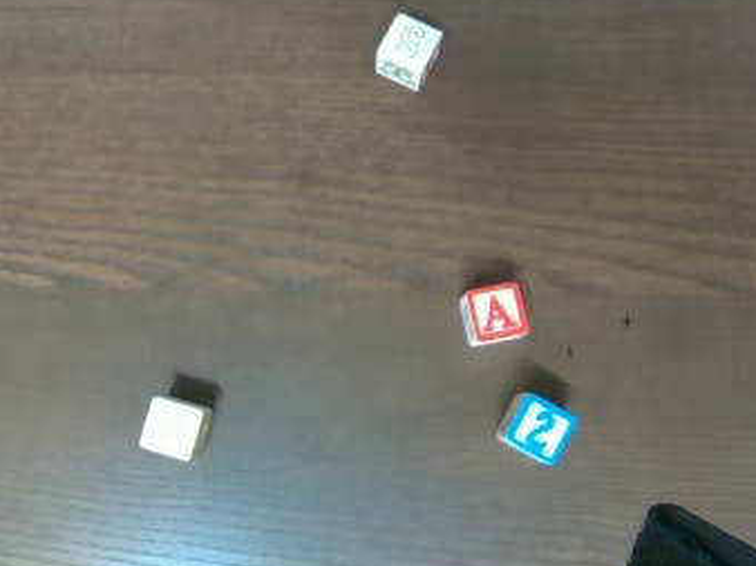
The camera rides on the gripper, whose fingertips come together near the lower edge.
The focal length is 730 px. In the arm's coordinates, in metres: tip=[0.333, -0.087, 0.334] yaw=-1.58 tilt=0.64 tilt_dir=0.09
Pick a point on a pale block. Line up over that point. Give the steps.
Pale block: pixel (177, 419)
Going straight down, the gripper lands at: (328, 441)
Error right in the picture ≈ -0.085 m
Error up in the picture ≈ 0.012 m
Picture right, in the arm's axes = (cos(yaw), sin(yaw)) = (cos(-1.58), sin(-1.58)) = (-0.009, -1.000)
Picture up, in the arm's axes = (-sin(yaw), cos(yaw)) = (1.000, -0.009)
Move = error right × picture right + error up × picture up = -0.085 × (-0.009, -1.000) + 0.012 × (1.000, -0.009) = (0.013, 0.085) m
Target = tip + move = (0.333, -0.087) + (0.013, 0.085) = (0.346, -0.002) m
Distance to move = √(0.013² + 0.085²) = 0.086 m
Lined up before the move (within 0.02 m)? 0.086 ≥ 0.02, so no
